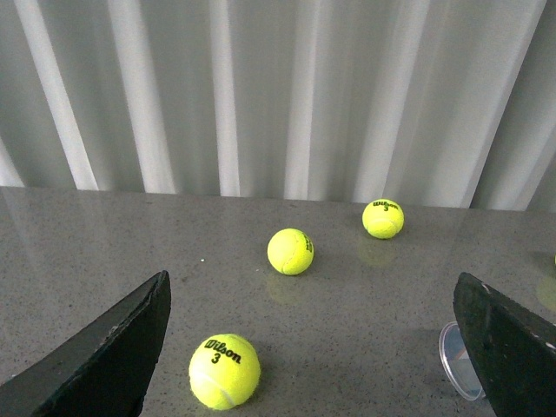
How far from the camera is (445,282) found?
1.698ft

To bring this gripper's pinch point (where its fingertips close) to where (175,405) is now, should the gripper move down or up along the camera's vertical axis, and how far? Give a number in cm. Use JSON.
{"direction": "down", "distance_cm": 16.7}

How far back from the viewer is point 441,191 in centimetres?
71.0

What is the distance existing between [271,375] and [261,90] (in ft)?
1.516

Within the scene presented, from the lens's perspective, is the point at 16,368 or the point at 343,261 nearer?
the point at 16,368

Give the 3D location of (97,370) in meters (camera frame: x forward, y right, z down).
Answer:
(0.066, -0.034, 0.030)

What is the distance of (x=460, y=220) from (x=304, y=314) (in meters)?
0.420

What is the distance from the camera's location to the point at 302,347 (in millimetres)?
405

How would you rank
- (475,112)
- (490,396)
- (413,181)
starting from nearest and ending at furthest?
(490,396), (475,112), (413,181)

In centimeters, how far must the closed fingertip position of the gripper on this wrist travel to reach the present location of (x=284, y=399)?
29.9

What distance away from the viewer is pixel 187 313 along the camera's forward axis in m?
0.439

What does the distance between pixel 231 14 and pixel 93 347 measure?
56.8cm

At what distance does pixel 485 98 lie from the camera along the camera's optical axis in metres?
0.598

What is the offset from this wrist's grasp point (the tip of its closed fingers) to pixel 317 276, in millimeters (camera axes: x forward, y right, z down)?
(412, 50, 72)

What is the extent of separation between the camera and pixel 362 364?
39.0 centimetres

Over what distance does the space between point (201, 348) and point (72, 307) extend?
21.5 cm

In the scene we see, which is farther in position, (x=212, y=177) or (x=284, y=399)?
(x=212, y=177)

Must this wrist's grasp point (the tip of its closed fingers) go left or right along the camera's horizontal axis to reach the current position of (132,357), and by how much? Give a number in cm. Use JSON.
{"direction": "left", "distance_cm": 4.2}

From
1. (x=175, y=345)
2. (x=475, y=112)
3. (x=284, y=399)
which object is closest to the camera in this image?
(x=284, y=399)

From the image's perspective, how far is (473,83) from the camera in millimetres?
592

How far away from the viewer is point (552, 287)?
0.521 meters

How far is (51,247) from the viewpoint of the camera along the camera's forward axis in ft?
1.772

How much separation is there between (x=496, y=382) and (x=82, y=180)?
773 millimetres

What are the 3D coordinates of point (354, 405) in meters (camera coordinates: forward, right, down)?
(0.349, 0.078, 0.195)

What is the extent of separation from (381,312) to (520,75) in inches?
19.12

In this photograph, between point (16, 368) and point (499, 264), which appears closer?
point (16, 368)

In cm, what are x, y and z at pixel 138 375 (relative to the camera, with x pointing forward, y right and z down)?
(8.2, -3.3, 3.9)
